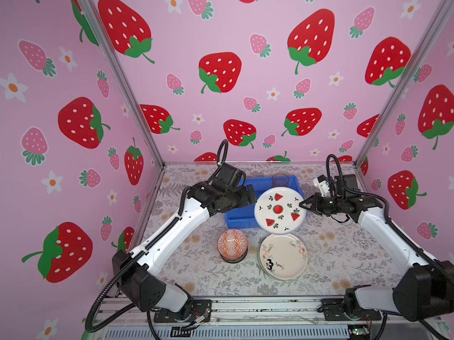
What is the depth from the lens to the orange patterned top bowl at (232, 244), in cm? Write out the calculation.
Opposite edges: (221, 255), (243, 233)
Actual span ≈ 11.8 cm
Span in the image = √((243 - 221)² + (255 - 233)²) = 31 px
Focal length ≈ 210 px
Depth = focal length · actual span / span in the image = 210 · 11.8 / 31 = 79.9 cm
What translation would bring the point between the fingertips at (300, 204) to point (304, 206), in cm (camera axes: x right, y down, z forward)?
0.7, 0.5, -2.8
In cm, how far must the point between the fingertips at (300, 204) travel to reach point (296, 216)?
5.1
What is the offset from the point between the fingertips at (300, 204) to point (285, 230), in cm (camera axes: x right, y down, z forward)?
-6.6, 9.2, -4.4
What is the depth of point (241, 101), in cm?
99.0
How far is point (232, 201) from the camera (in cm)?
63.4
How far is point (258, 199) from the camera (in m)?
0.860
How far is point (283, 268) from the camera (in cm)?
83.8
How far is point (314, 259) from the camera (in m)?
0.879
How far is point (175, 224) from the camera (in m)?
0.464
